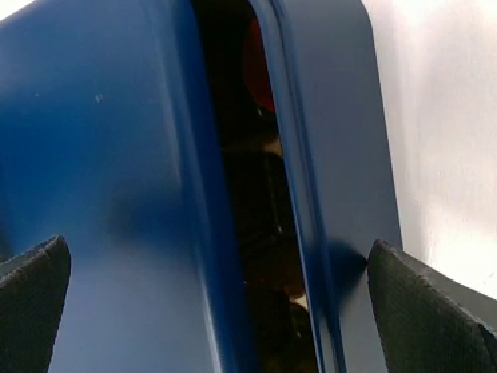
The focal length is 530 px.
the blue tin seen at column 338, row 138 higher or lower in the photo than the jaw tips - Higher.
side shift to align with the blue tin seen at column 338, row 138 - Right 3 cm.
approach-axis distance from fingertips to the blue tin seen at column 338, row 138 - 2 cm.
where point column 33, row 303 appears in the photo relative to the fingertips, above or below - Below.
